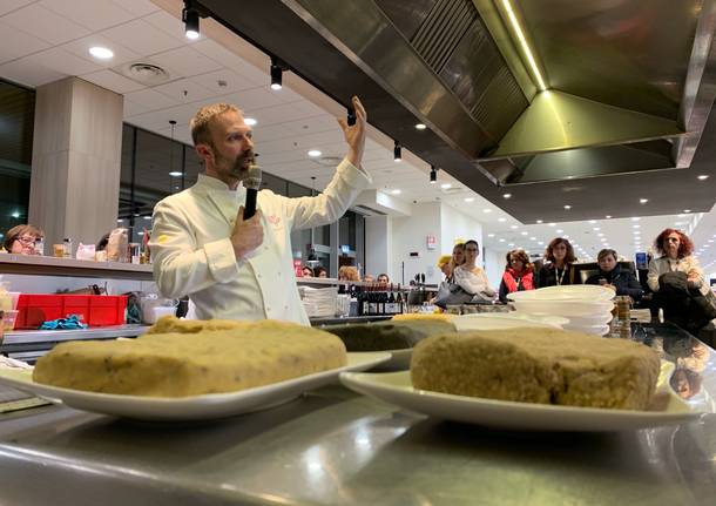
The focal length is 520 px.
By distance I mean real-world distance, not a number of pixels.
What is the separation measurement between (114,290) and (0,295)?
83.2 inches

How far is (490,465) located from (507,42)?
2143 mm

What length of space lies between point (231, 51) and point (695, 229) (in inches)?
624

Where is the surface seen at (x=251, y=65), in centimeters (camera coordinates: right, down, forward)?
(-113, -200, 554)

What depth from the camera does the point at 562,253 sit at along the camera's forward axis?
497 centimetres

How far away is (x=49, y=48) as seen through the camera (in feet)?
17.3

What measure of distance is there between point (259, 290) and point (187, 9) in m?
1.08

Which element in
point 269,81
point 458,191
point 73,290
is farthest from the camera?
point 458,191

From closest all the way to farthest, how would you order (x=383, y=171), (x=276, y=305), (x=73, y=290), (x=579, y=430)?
(x=579, y=430)
(x=276, y=305)
(x=73, y=290)
(x=383, y=171)

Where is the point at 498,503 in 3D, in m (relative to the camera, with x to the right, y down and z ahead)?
(0.10, 0.17, 0.36)

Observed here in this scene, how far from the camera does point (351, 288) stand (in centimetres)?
737

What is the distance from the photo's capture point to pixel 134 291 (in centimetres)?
450

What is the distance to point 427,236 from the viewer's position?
1383 centimetres

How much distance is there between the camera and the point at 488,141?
9.34 ft

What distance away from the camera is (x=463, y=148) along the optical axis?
2723mm

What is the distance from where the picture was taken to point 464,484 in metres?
0.39

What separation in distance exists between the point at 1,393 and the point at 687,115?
2600 millimetres

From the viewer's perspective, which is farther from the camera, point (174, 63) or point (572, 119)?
point (174, 63)

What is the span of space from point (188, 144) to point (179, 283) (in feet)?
24.8

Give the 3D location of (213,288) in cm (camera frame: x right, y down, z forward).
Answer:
(-49, 12, 174)

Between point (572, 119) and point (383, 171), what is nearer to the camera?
point (572, 119)

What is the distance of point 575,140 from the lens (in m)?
2.67

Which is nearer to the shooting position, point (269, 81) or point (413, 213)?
point (269, 81)
